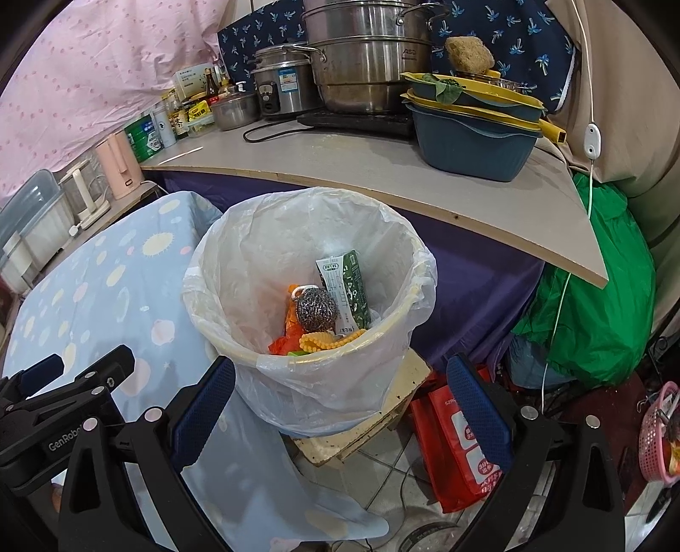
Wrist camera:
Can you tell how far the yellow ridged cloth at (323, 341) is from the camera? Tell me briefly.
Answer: 9.5 inches.
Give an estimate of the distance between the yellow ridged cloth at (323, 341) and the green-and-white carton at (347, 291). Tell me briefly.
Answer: Around 5.2 inches, point to point.
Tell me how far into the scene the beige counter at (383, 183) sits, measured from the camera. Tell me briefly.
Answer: Maybe 13.0 inches.
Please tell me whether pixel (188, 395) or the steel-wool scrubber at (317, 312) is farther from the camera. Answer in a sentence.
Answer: The steel-wool scrubber at (317, 312) is further.
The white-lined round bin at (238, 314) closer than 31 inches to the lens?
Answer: Yes.
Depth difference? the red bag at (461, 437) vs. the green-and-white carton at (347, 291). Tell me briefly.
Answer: Around 6.4 inches deeper.
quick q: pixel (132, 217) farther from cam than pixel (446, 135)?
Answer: Yes.
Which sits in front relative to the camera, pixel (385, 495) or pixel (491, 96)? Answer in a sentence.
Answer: Pixel (491, 96) is nearer.
